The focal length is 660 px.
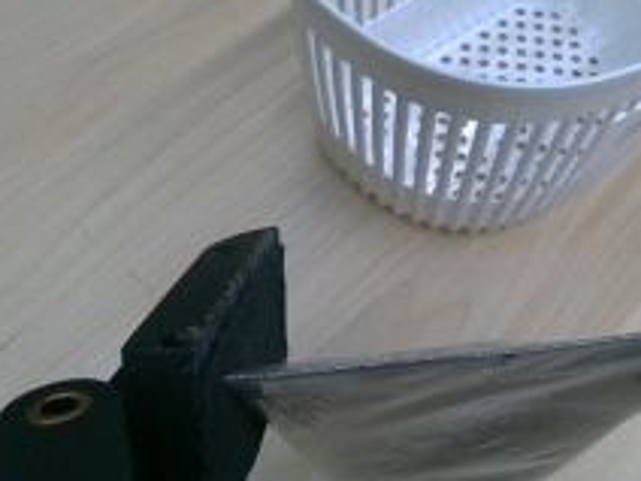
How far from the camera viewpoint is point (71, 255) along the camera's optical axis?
26.1cm

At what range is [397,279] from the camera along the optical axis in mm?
249

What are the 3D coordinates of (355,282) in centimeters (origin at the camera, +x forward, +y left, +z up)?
(24.9, -1.4, -1.6)

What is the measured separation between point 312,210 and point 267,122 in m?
0.046

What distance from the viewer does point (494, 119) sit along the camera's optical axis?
174 millimetres

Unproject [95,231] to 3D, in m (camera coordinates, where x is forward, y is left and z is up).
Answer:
(0.264, 0.084, 0.004)

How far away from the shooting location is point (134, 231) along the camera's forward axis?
0.864ft

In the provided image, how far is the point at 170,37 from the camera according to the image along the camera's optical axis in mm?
304

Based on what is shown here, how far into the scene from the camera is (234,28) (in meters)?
0.304

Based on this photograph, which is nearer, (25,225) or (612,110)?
(612,110)

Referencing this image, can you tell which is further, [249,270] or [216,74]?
[216,74]

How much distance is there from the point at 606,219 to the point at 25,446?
0.782 feet

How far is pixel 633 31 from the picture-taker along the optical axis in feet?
0.878

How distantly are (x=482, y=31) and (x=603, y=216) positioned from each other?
10.3 centimetres

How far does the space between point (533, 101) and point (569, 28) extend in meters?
0.155

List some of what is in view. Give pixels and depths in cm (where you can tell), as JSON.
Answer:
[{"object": "silvery packet", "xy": [461, 425]}, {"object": "white basket", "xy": [536, 49], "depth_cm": 28.7}]

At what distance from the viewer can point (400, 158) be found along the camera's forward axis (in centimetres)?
21.3

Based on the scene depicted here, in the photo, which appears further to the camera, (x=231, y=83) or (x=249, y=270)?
(x=231, y=83)
